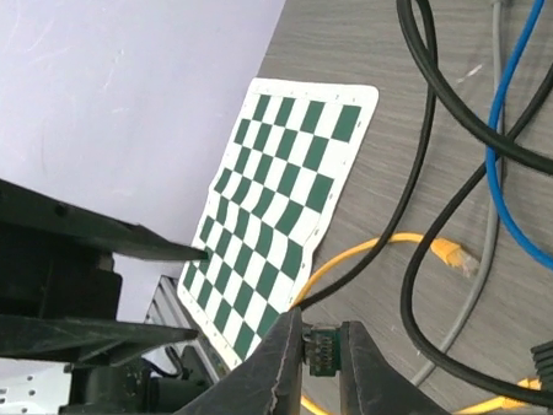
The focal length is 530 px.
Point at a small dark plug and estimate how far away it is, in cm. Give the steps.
Location: (321, 349)
Edge pixels: (321, 328), (323, 376)
Span in pixels = sqrt((323 - 321)^2 + (376 - 328)^2) = 48 px
Physical span: about 1.3 cm
Distance = focal length * physical span / span in pixels = 530 * 1.3 / 48 = 14.4 cm
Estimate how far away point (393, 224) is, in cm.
42.7
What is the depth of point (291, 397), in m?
0.09
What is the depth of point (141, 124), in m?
0.77
